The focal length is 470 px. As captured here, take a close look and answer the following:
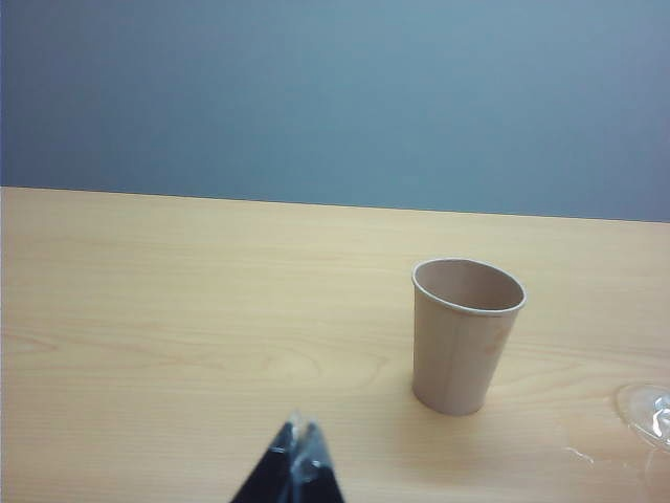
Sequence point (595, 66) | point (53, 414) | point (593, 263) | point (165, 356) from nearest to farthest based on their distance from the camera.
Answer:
1. point (53, 414)
2. point (165, 356)
3. point (593, 263)
4. point (595, 66)

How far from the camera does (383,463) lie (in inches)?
11.73

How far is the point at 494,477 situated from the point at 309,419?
0.12 meters

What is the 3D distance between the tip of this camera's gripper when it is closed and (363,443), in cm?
23.4

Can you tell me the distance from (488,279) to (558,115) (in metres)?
0.45

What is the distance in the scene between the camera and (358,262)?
553 millimetres

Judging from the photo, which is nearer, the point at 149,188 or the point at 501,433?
the point at 501,433

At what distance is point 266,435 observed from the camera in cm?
31.3

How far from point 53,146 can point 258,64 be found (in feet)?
1.08

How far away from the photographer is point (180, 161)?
0.71 metres

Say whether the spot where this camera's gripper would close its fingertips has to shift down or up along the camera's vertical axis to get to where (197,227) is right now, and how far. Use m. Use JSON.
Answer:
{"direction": "up", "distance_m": 0.070}

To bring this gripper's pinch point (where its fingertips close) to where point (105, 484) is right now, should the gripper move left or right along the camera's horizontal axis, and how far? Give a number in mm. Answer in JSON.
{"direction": "left", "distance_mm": 128}

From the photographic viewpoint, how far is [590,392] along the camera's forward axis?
0.37 meters

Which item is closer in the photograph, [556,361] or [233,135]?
[556,361]

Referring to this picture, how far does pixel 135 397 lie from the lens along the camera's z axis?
1.110 feet

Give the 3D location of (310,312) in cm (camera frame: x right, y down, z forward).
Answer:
(-3.2, 5.7, 44.9)

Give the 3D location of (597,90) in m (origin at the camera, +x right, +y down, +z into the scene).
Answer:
(0.356, -0.228, 0.671)

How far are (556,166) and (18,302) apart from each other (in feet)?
2.29

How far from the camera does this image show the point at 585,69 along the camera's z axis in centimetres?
66.0

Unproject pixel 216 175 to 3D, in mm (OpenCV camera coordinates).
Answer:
(-194, -117, 721)

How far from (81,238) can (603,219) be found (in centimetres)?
73.4

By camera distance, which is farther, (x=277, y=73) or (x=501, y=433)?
(x=277, y=73)

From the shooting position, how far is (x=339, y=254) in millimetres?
572

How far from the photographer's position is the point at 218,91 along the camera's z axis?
671mm

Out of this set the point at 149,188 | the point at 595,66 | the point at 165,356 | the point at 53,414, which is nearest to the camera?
the point at 53,414

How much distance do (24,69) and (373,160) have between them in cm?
50.3

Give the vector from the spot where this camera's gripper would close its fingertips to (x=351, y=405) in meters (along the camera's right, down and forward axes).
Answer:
(0.015, 0.072, 0.247)
